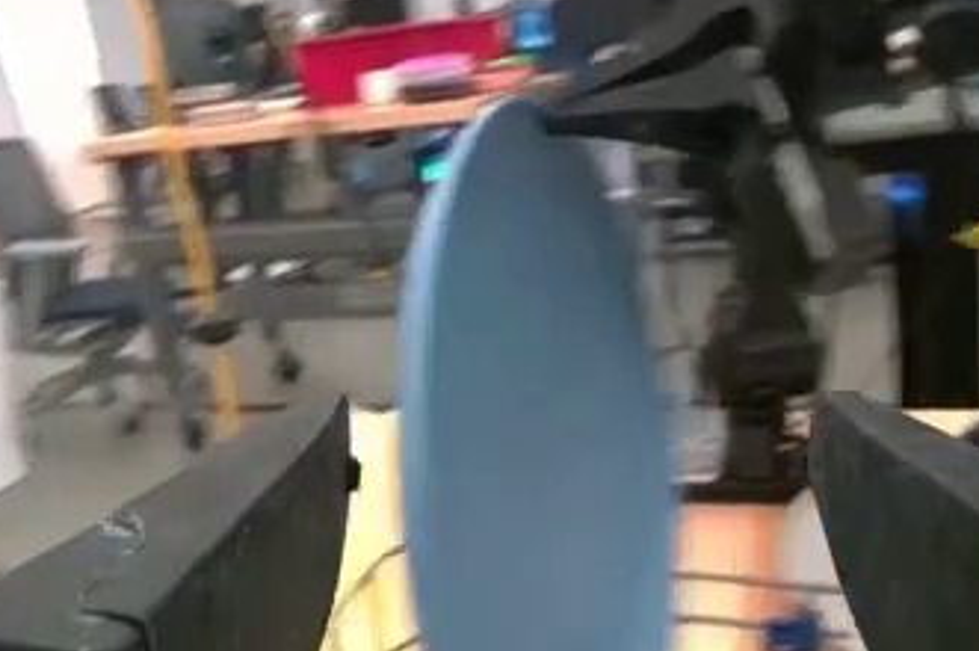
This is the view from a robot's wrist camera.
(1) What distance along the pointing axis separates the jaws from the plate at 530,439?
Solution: That'd be 17.1 centimetres.
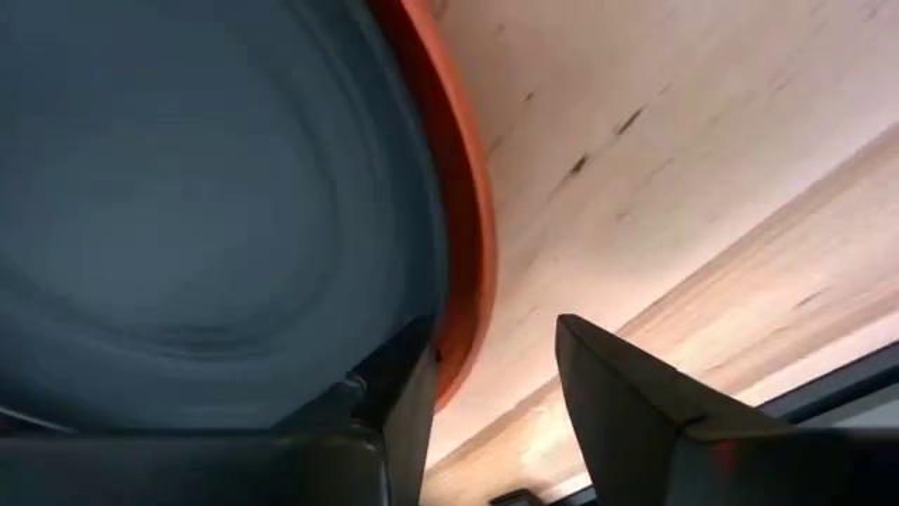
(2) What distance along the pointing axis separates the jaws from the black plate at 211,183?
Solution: That'd be 2.1 centimetres.
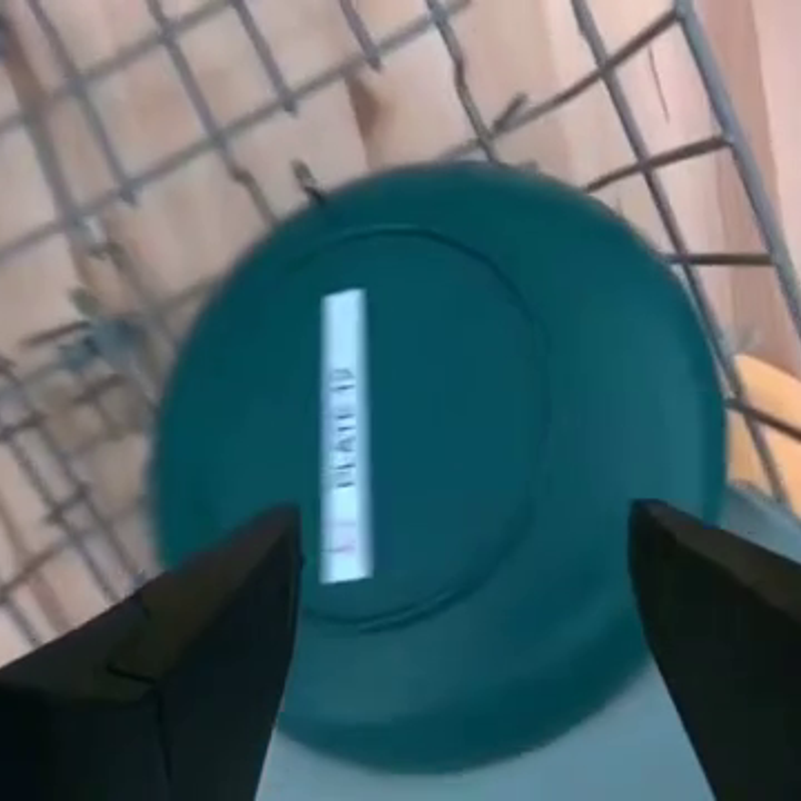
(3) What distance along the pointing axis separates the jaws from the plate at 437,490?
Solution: That'd be 7.6 centimetres.
